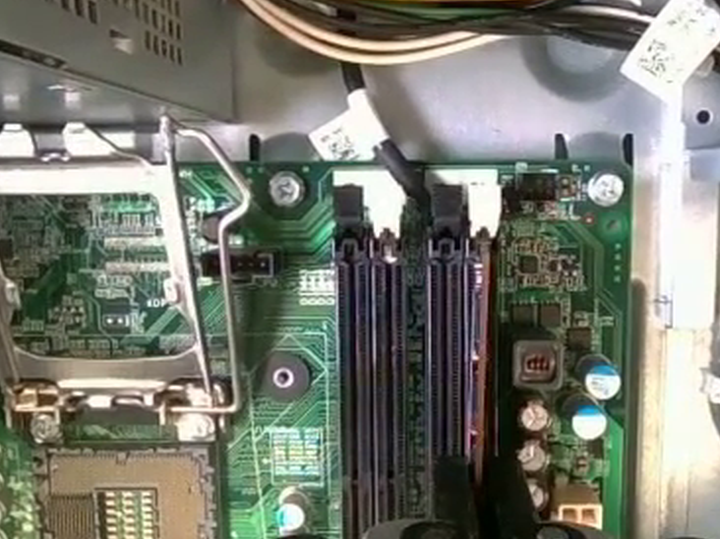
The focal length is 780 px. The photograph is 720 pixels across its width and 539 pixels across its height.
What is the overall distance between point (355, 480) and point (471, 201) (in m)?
0.069

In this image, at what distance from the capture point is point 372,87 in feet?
0.597

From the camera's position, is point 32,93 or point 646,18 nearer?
point 32,93

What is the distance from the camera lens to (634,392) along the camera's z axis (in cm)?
18.8

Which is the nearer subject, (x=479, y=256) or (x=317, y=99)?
(x=479, y=256)

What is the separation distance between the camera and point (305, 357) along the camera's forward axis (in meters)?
0.182

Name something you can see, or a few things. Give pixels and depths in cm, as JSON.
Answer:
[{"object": "open processor socket", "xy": [126, 526], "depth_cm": 18.9}, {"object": "ram", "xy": [480, 359], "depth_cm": 16.0}]

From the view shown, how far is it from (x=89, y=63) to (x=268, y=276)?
0.259 feet

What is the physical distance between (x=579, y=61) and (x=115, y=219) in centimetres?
11.4

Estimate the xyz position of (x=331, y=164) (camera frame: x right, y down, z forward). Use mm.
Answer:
(-6, -24, 177)

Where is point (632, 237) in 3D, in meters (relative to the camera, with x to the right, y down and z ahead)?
(0.065, -0.008, 0.182)

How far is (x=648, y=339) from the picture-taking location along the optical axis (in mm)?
186

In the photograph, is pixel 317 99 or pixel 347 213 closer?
pixel 347 213

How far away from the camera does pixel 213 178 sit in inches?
6.74

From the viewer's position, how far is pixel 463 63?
0.593 ft

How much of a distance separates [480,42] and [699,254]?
0.072 m

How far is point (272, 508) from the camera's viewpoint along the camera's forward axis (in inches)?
7.38

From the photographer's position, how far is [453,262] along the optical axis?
16.0 cm
